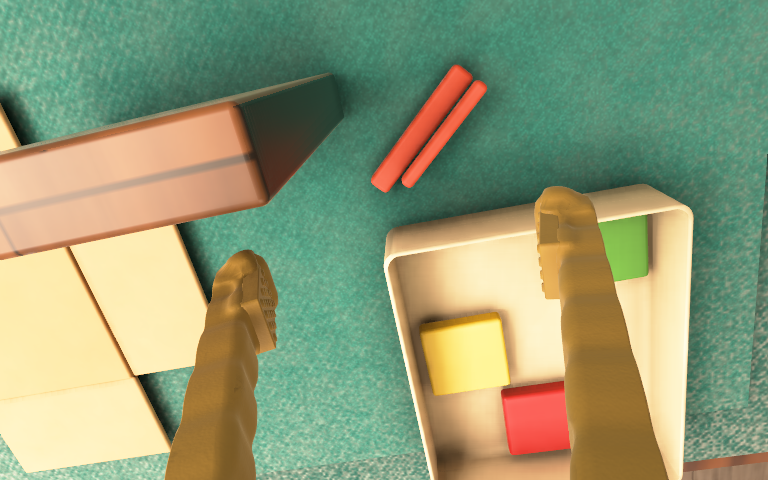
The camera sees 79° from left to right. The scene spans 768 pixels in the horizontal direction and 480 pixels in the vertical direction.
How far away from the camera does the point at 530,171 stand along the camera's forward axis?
1.016ft

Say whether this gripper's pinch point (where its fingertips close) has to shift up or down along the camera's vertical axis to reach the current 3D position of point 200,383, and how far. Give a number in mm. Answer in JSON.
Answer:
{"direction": "down", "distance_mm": 29}

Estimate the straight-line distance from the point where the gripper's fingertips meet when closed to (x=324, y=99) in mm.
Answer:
111

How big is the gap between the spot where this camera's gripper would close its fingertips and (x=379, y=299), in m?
0.18

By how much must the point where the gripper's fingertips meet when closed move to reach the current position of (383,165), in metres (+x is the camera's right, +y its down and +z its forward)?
(-0.006, -0.051, 0.126)

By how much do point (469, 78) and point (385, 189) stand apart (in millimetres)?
85

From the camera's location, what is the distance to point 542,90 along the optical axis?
29.0 cm

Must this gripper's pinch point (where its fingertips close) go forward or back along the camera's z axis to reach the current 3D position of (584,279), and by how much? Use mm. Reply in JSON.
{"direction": "back", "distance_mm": 63}

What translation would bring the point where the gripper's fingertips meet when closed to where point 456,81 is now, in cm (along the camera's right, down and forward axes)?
(3.7, -9.8, 10.5)

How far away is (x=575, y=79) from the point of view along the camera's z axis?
0.29 m

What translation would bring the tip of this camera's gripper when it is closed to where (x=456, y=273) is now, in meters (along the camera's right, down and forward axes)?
(0.046, 0.021, 0.163)

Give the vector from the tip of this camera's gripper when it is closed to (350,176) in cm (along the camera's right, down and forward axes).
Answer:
(-2.9, -4.6, 14.2)

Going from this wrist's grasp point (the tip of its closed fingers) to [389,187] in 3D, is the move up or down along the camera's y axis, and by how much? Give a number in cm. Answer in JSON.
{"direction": "up", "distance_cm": 3.8}

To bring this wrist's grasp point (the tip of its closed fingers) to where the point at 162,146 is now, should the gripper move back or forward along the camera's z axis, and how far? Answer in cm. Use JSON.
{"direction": "back", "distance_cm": 4.7}

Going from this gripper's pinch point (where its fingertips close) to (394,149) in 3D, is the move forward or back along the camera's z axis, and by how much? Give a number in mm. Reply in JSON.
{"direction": "forward", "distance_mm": 122}

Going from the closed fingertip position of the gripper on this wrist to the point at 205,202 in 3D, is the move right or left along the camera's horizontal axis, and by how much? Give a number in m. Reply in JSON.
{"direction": "left", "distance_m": 0.056}

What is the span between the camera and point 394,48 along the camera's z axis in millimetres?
285

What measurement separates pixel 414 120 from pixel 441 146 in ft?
0.09

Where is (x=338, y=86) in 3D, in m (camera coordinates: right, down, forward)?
(-0.029, -0.096, 0.294)

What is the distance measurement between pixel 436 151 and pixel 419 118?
0.082 feet
